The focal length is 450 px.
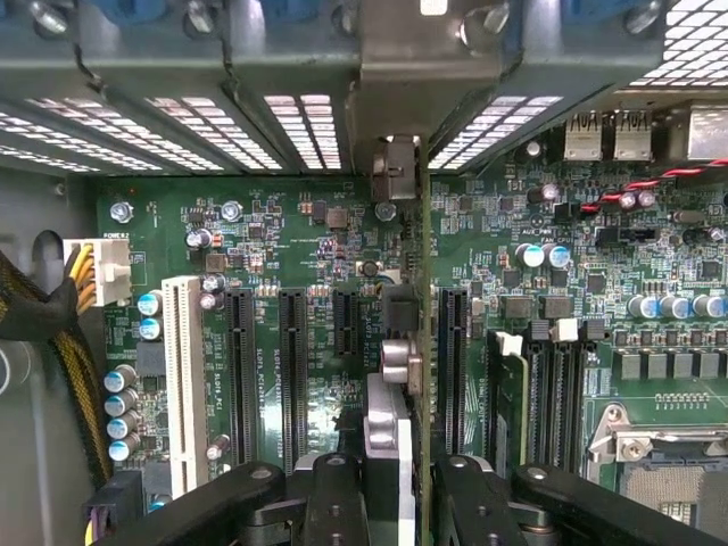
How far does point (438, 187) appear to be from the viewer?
17.2 centimetres

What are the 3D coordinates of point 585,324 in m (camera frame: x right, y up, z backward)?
(0.081, -0.017, -0.162)

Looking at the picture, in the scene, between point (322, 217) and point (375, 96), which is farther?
point (322, 217)

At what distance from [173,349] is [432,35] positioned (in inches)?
5.53

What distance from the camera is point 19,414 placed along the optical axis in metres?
0.141

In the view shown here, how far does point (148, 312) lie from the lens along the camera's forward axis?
16.6cm

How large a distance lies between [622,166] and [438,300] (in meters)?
0.088

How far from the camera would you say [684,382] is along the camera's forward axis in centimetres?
18.0

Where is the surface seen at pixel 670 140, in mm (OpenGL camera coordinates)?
(106, 47, -152)

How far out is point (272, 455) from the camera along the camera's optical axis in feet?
0.586

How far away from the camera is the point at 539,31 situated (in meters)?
0.062

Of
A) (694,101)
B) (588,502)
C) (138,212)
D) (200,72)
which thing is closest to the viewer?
(200,72)

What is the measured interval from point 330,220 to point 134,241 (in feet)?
0.249

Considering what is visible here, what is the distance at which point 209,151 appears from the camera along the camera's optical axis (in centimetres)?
12.5

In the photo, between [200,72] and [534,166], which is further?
[534,166]

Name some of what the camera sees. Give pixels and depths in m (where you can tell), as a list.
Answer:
- gpu [423,286]
- motherboard [308,239]: 0.173 m

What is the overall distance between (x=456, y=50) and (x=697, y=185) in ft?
0.487

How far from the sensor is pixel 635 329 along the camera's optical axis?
0.584ft
